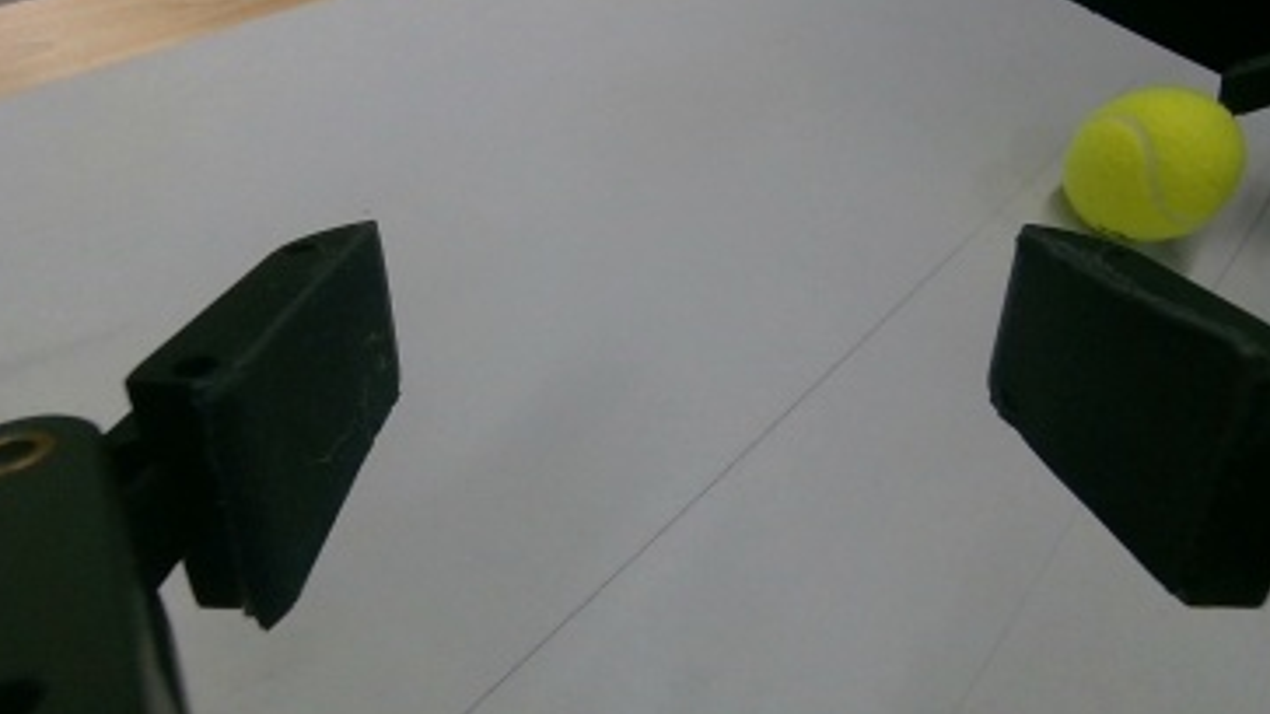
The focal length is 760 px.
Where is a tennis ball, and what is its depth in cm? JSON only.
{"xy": [1156, 162], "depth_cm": 30.7}
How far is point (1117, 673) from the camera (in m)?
0.223
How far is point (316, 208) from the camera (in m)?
0.286
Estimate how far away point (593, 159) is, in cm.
32.7
